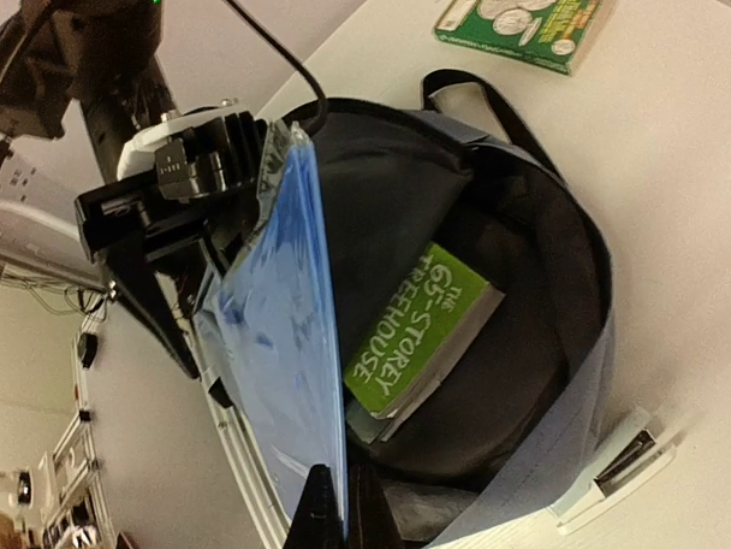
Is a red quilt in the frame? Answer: no
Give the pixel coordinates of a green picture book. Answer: column 529, row 18
